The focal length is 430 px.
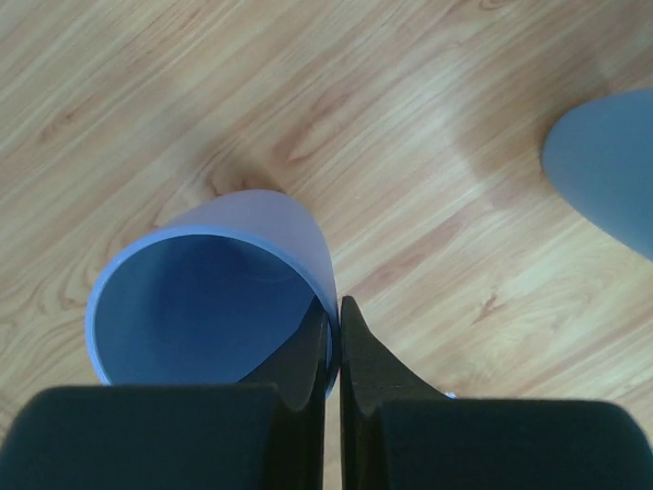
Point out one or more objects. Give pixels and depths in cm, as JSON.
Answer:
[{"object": "lavender plastic tumbler", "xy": [199, 308], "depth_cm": 19.2}]

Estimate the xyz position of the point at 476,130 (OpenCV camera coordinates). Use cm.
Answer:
(8.3, -6.3, 23.3)

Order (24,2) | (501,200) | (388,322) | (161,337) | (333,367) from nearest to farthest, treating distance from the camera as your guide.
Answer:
(333,367), (161,337), (24,2), (501,200), (388,322)

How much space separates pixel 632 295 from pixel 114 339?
309mm

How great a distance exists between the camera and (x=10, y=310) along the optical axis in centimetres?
25.4

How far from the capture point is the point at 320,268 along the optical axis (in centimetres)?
14.4

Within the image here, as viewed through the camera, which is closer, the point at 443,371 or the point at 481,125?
the point at 481,125

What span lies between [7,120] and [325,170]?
16.3cm

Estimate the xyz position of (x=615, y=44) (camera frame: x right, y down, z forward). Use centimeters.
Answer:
(15.4, -10.7, 22.1)

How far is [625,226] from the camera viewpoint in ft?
0.562

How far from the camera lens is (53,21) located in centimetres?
20.2

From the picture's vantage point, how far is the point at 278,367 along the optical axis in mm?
85

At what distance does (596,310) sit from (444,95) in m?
0.182

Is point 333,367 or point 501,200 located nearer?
point 333,367

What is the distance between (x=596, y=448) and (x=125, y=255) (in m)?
0.120

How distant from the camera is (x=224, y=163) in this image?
231 millimetres

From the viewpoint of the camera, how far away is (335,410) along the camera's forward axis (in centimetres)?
7.1

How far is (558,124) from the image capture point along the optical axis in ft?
0.745
